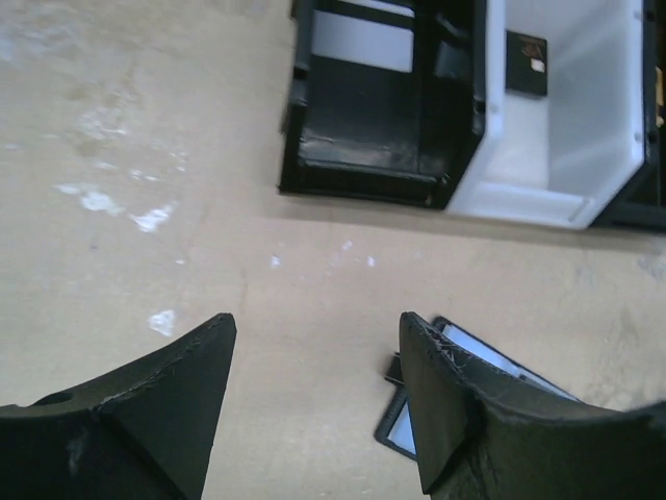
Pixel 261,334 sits 283 mm from the camera.
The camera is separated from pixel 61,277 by 258 mm.
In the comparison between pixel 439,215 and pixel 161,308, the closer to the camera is pixel 161,308.
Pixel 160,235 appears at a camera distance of 273 mm.
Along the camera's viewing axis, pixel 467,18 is 264 mm out.
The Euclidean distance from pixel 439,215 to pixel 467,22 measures 134 mm.
